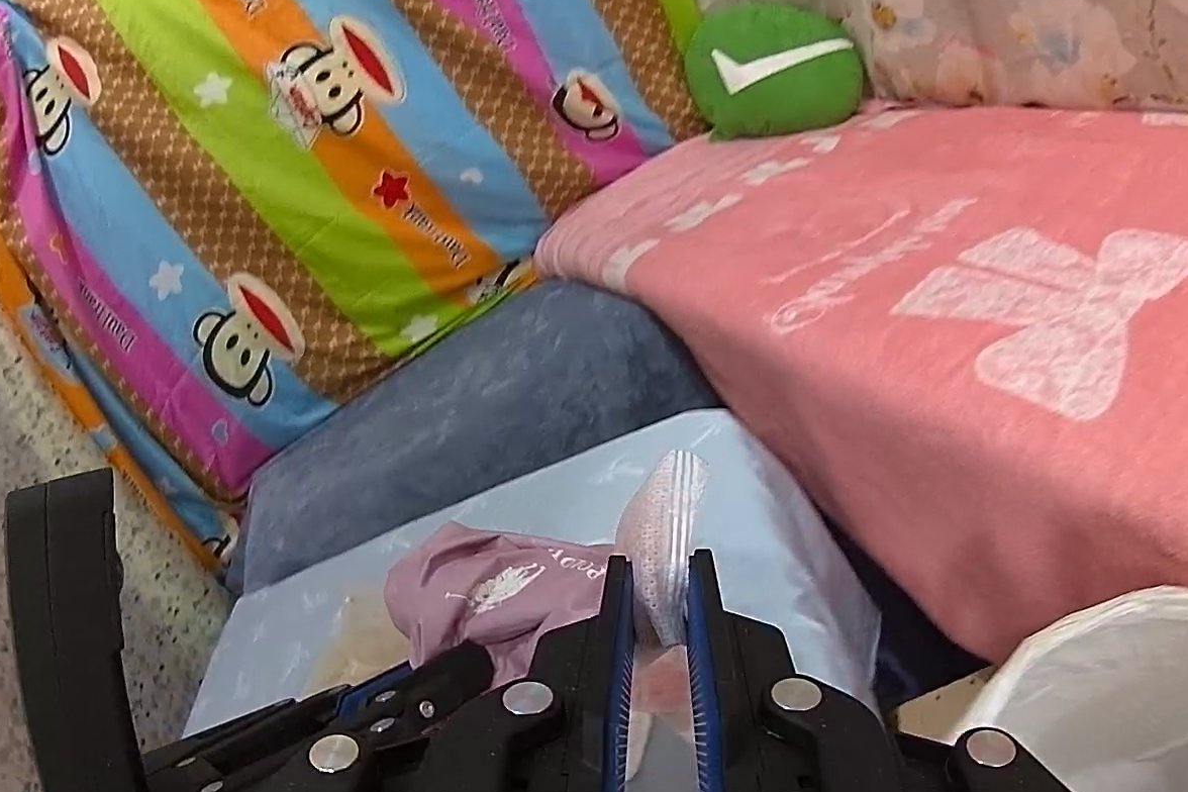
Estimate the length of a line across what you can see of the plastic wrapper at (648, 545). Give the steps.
Actual span ≈ 1.5 cm
Edges: (615, 541), (690, 552)
Apparent span = √((690 - 615)² + (552 - 541)²) = 76 px
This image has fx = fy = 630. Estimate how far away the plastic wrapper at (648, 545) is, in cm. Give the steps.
Distance = focal length · actual span / apparent span = 630 · 1.5 / 76 = 12.4 cm
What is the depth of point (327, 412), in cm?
100.9
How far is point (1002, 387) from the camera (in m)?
0.367
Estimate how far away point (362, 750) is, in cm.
6.4
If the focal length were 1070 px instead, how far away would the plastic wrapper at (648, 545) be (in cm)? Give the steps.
Distance = focal length · actual span / apparent span = 1070 · 1.5 / 76 = 21.1 cm
